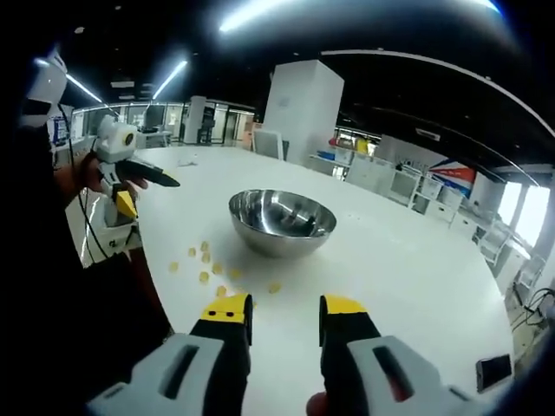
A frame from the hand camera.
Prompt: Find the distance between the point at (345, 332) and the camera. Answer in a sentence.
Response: Looking through the camera, the point at (345, 332) is about 2.6 in away.

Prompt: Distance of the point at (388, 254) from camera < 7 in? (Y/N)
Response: N

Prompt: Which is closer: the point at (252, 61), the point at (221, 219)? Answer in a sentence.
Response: Weighing the point at (252, 61) against the point at (221, 219) for camera distance, the nearer is the point at (221, 219).

